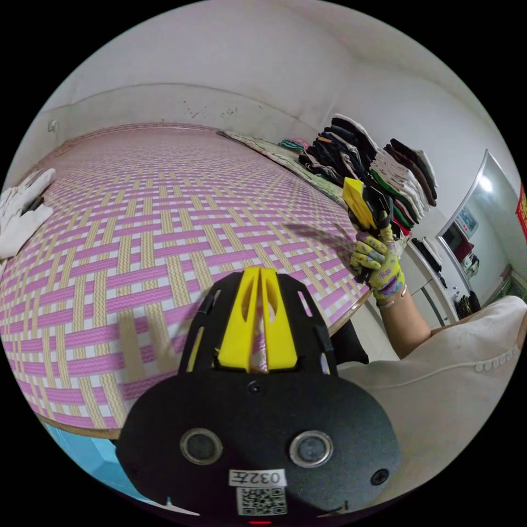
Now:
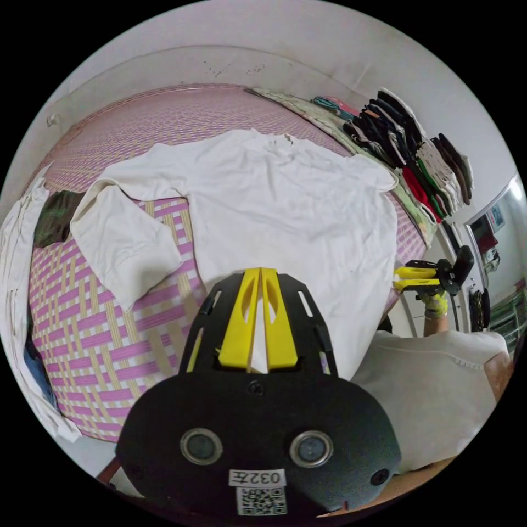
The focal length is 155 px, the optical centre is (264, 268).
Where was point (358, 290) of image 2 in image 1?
hidden
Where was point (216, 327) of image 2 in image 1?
on the gripper
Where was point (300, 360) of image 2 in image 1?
on the gripper
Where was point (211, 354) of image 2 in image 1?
on the gripper
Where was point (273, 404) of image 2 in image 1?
on the gripper
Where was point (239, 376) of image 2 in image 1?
on the gripper
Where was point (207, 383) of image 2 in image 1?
on the gripper
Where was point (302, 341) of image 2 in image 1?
on the gripper
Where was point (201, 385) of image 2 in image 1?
on the gripper
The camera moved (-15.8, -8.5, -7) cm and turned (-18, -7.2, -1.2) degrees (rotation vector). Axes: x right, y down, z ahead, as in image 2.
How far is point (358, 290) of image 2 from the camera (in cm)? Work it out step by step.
Same point in image 1: hidden, so can't triangulate
Depth by eye ≈ 24.4 cm
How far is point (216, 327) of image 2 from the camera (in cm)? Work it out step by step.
Same point in image 1: it moves with the camera, so can't triangulate
Depth by eye ≈ 7.4 cm
